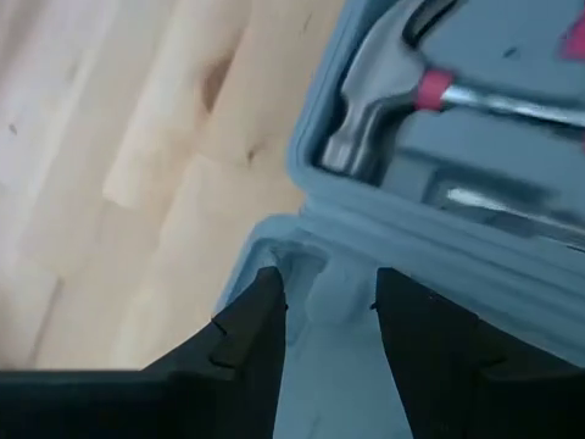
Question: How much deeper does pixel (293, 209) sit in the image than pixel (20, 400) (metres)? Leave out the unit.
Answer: 0.125

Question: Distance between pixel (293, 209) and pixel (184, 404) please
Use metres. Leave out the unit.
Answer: 0.126

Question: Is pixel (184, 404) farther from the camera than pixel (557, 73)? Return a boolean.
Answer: false

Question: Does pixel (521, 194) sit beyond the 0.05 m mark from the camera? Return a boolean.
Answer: true

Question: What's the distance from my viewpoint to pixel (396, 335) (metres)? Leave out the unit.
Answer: 0.089

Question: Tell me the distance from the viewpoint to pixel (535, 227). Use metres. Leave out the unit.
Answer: 0.113

